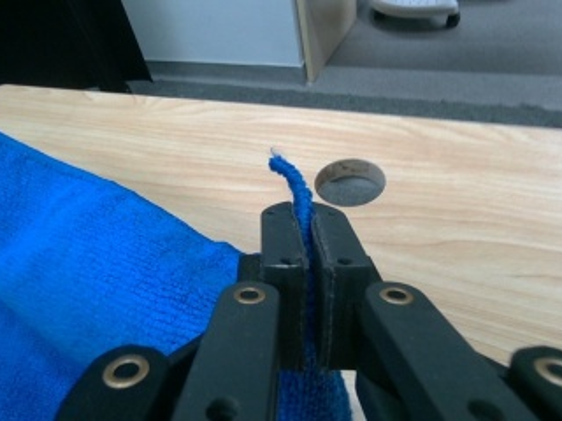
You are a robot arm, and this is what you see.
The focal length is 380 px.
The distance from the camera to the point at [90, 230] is 6.3 inches.
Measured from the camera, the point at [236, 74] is 62.7 inches away.
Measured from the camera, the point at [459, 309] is 7.9 inches away.
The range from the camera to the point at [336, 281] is 3.0 inches.
